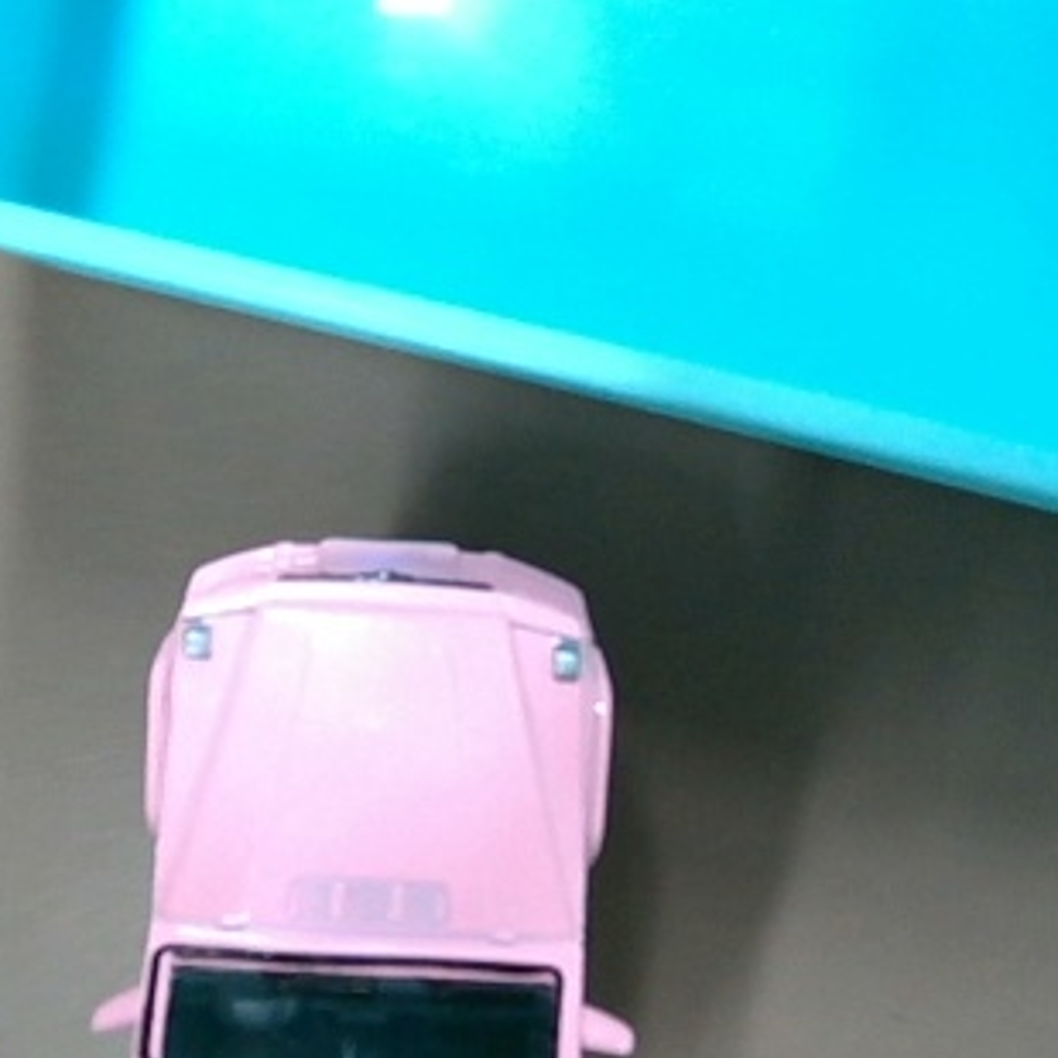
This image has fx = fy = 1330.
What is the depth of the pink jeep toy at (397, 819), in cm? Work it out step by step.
Physical size ≈ 4.7 cm
Edges: (147, 812), (599, 825)
Size in the image = √((599 − 147)² + (825 − 812)²) = 452 px
Distance = focal length × physical size ÷ size in the image = 1330 × 4.7 ÷ 452 = 13.8 cm
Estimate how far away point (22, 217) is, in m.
0.120
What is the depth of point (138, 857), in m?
0.213
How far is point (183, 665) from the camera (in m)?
0.139
